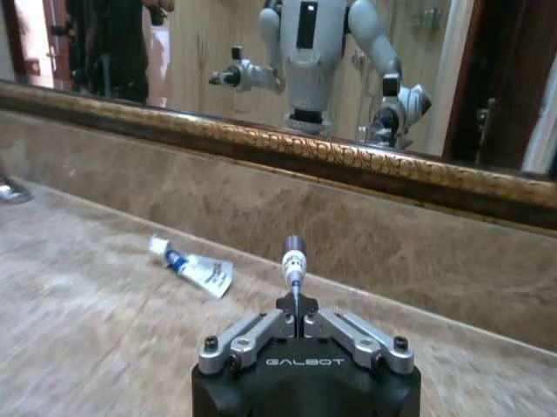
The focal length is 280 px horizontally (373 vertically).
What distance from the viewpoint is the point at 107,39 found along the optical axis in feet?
4.762

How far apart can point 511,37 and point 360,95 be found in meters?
1.606

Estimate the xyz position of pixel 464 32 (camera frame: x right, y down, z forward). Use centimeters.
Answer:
(101.0, -75.8, 154.1)

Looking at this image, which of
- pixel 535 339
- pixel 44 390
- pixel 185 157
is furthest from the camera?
pixel 185 157

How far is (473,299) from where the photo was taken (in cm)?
40.4

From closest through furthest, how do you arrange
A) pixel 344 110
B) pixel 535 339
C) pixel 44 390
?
pixel 44 390 → pixel 535 339 → pixel 344 110

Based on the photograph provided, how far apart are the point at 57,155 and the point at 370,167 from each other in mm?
685

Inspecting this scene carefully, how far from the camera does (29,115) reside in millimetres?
652

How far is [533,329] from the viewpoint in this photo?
1.257 feet

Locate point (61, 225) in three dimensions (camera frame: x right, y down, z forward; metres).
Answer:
(-0.432, 0.014, 0.555)

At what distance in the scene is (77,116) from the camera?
23.43 inches

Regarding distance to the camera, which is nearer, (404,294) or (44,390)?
(44,390)

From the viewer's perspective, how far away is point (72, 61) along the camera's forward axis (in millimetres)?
1440

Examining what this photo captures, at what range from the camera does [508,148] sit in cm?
108.0

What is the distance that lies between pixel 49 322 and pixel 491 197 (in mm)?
588

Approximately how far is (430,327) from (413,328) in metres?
0.027

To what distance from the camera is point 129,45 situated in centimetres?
151.6

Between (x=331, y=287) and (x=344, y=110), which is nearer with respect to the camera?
(x=331, y=287)

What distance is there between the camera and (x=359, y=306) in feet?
1.420

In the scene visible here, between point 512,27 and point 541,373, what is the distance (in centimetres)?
121.4

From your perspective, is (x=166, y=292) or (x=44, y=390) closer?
(x=44, y=390)

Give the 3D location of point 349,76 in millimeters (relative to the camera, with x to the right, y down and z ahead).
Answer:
(655, -999, 2684)

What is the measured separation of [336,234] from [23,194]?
0.680 meters
